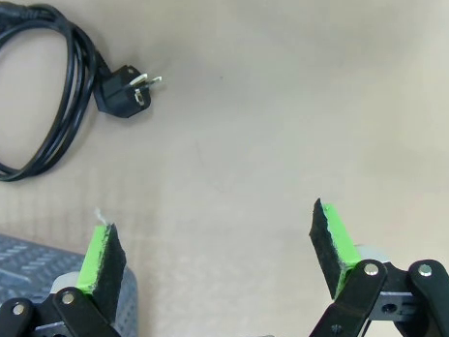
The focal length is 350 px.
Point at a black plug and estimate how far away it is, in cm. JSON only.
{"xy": [121, 92], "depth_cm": 25.3}
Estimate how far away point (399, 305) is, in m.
0.09
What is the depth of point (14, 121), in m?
0.29
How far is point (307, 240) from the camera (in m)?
0.28
